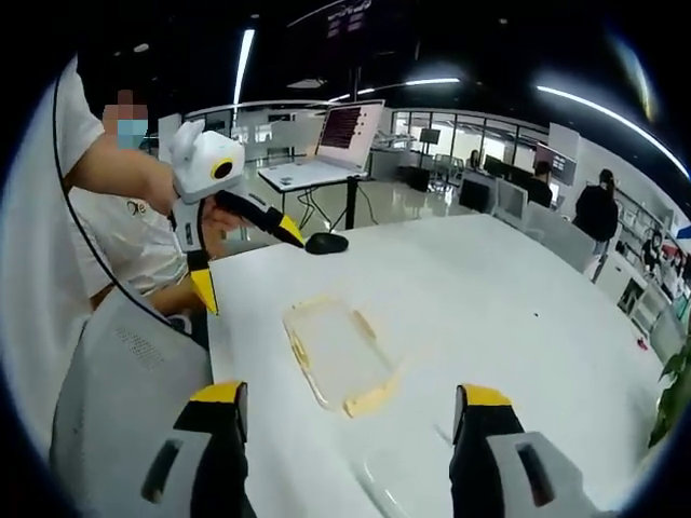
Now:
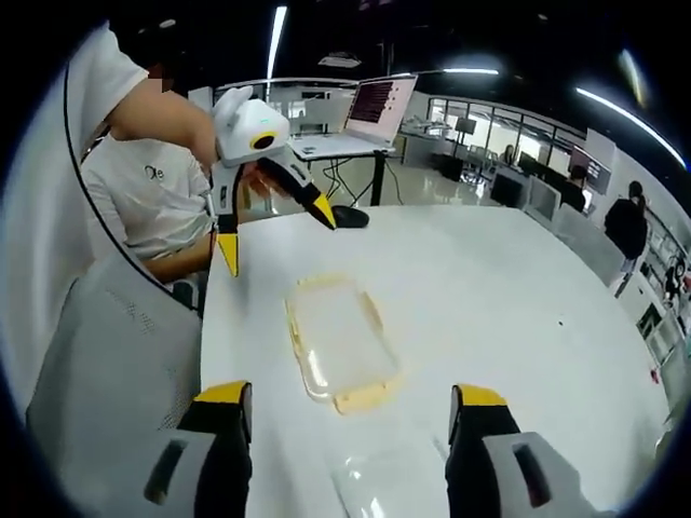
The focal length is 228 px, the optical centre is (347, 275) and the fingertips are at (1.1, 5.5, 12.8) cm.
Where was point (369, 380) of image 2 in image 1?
[371, 385]
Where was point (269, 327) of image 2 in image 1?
[274, 350]
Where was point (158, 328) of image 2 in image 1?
[166, 361]
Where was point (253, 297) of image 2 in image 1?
[252, 325]
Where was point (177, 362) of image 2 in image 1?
[188, 388]
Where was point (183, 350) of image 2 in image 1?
[192, 378]
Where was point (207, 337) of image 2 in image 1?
[216, 366]
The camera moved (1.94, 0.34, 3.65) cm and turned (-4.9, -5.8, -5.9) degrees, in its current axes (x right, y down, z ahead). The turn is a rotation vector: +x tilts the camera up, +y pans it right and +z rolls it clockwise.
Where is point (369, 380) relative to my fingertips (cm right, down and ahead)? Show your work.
Match in image 1: (371, 385)
Lens distortion: small
Without the rotation = (371, 385) rotated by (4.9, 5.8, 5.9) degrees = (383, 366)
Disparity in x = 383 - 369 = 14 px
Pixels from centre = 383 - 347 = 36 px
Depth = (focal length * move right - pixels from centre * move ahead) / disparity = (228 * 1.94 - 36 * 3.65) / 14 = (442.32 - 131.4) / 14 = 310.92 / 14 = 22.2 cm
Right of the camera ≈ 2.3 cm
Down from the camera ≈ 11.1 cm
Offset = (right, down, depth) - fingertips = (2.3, 11.1, 22.2) - (1.1, 5.5, 12.8) = (1.2, 5.6, 9.4) cm
Between the fingers? no
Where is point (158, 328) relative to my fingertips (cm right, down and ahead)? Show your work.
Match in image 1: (166, 361)
Lens distortion: too large to triangulate
Depth ≈ 19.5 cm
Right of the camera ≈ -22.4 cm
Down from the camera ≈ 6.3 cm
Offset = (right, down, depth) - fingertips = (-22.4, 6.3, 19.5) - (1.1, 5.5, 12.8) = (-23.5, 0.8, 6.7) cm
Between the fingers? no
